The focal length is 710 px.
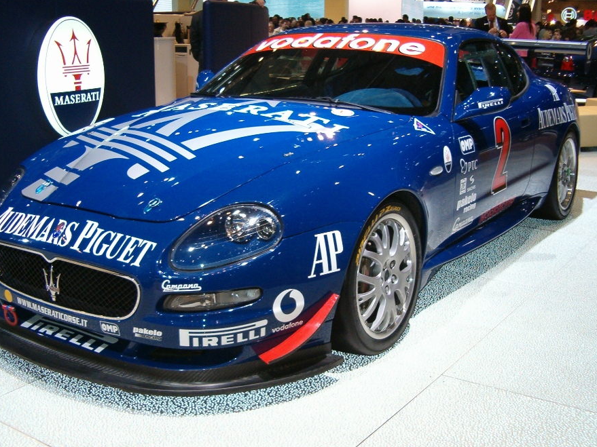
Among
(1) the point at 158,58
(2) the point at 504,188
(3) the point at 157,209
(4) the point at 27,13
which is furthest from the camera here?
(1) the point at 158,58

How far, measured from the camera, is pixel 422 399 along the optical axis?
8.01ft

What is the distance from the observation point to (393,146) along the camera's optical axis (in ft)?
9.00

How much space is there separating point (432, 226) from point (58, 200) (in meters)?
1.50

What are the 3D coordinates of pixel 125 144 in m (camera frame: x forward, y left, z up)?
(2.70, 0.66, 0.30)

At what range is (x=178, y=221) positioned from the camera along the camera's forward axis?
219 centimetres

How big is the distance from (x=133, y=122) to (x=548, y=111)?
2465mm

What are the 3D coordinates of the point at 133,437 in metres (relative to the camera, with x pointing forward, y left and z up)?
(2.17, 0.51, -0.66)

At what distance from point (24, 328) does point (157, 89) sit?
6454 mm

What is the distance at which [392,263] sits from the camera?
2708 millimetres

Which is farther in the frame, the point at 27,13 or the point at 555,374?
the point at 27,13

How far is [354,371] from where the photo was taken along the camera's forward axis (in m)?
2.62

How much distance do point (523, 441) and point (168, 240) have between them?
1.26 metres

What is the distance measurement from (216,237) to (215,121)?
0.84m

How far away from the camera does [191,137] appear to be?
2.69 metres

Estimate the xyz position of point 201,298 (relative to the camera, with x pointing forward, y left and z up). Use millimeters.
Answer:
(2126, 292, -224)

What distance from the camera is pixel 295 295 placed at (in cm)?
226

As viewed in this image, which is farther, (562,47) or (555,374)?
(562,47)

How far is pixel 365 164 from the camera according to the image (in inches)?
101

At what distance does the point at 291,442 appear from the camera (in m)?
2.16

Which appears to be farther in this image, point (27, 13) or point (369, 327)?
point (27, 13)

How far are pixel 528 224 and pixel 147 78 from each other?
10.6ft

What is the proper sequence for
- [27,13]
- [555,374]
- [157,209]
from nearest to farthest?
[157,209], [555,374], [27,13]
